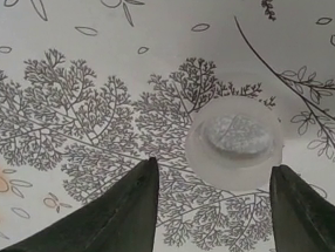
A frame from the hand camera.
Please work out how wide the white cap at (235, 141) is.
around 3.5 cm
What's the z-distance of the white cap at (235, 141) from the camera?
around 16.5 cm
